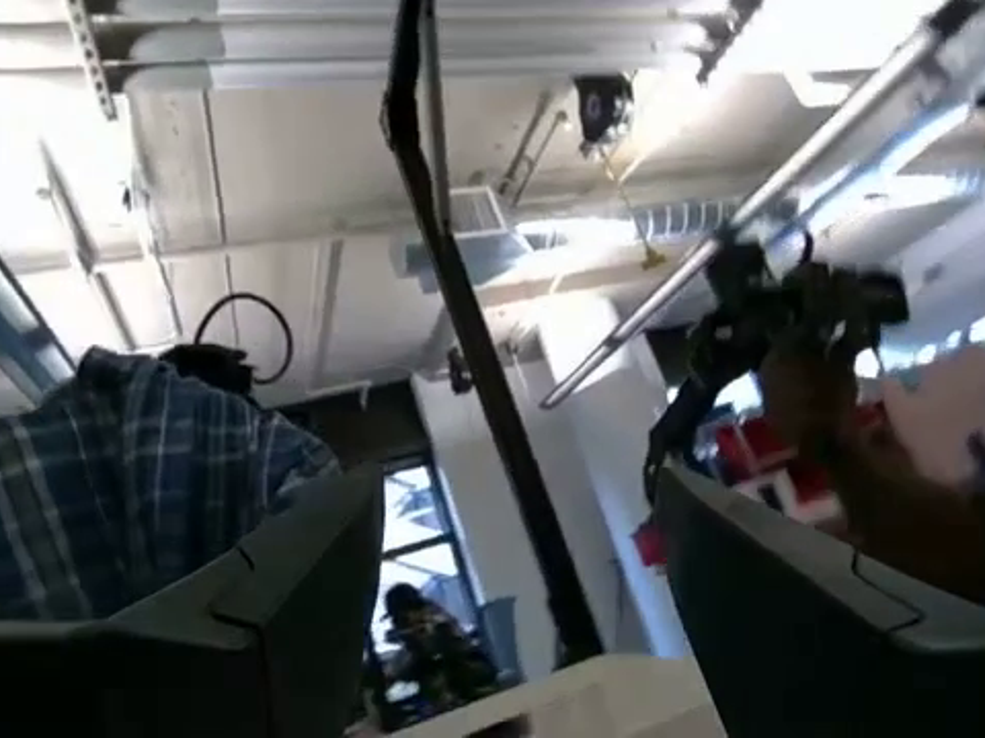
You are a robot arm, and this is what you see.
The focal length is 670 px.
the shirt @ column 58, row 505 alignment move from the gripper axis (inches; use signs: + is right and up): [-10.8, -6.8]
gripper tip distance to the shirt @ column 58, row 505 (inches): 16.9
